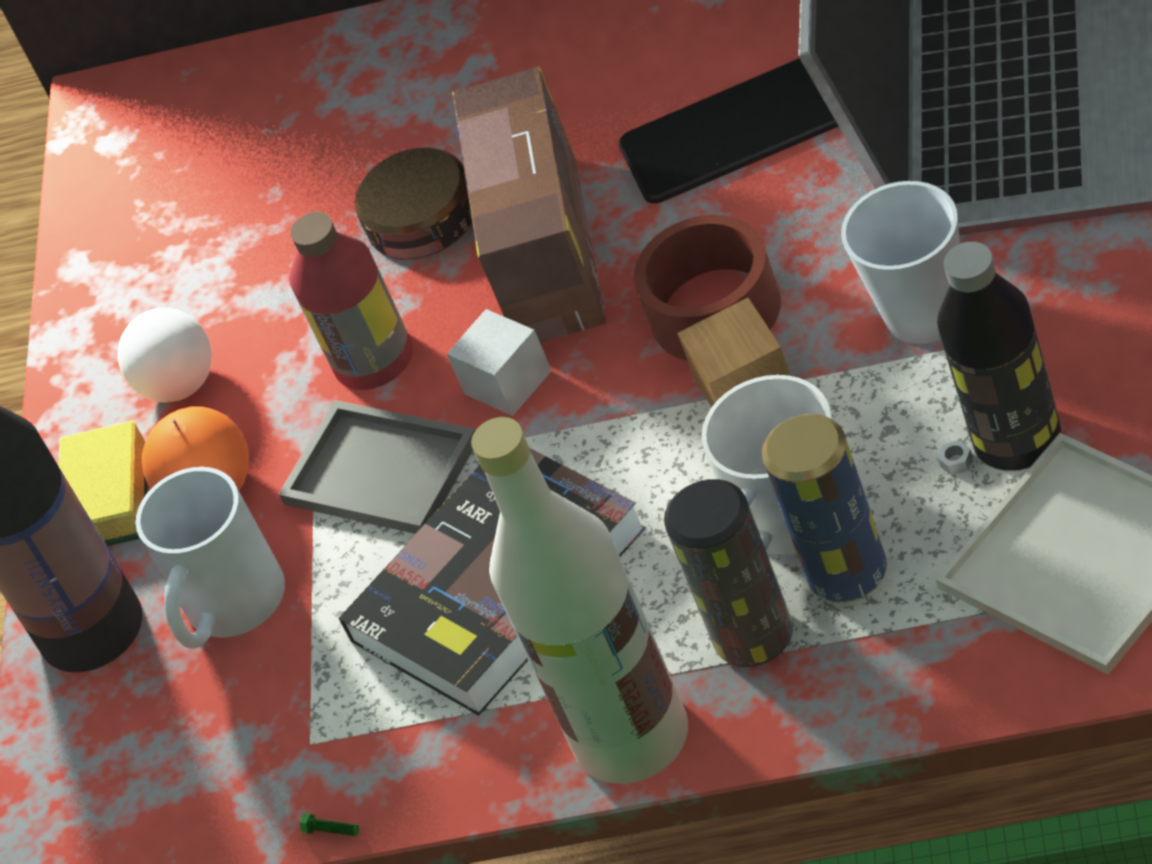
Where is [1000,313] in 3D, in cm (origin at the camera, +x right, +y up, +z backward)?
(26.3, 7.4, -222.0)

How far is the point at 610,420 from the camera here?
2.439 meters

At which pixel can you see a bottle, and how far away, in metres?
(996, 362), 2.237 metres

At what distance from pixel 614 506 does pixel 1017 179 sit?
14.68 inches

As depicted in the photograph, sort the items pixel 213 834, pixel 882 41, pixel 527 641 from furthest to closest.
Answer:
pixel 882 41 → pixel 213 834 → pixel 527 641

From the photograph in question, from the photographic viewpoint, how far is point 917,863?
1.653 m

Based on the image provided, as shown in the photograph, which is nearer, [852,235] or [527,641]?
[527,641]

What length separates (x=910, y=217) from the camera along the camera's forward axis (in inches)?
94.46

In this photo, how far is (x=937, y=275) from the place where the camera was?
2352 millimetres

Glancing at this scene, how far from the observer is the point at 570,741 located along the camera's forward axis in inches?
87.97

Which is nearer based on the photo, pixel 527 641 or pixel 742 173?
pixel 527 641

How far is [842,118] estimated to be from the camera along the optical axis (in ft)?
7.803

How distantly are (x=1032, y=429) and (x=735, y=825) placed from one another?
83.2cm

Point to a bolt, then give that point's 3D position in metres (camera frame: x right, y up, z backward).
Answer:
[326,826], at (-0.158, -0.250, -2.274)

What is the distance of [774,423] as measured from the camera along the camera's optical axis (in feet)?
7.707

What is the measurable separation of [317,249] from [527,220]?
0.474ft

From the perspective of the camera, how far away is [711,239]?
2.478 metres

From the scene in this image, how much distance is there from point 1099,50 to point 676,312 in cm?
36.8

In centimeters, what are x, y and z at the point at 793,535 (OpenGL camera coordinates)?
(13.6, -6.5, -224.7)
